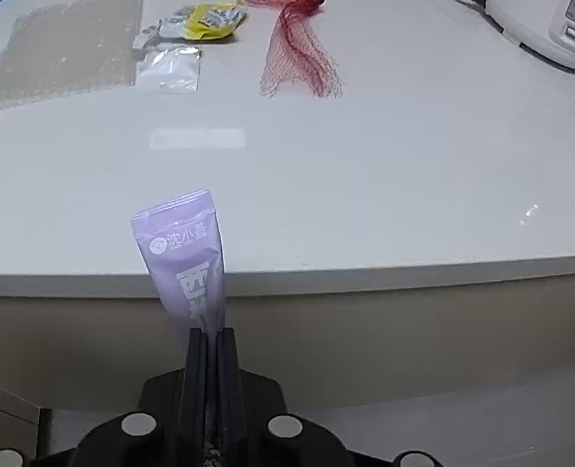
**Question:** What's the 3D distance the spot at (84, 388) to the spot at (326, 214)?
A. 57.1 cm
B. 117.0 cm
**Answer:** A

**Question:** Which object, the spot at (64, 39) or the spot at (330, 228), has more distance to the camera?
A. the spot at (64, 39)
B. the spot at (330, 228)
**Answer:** A

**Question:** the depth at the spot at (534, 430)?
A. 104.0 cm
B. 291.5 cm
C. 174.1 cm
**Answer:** A

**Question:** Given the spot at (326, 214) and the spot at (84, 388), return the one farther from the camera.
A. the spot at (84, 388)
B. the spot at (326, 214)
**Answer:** A

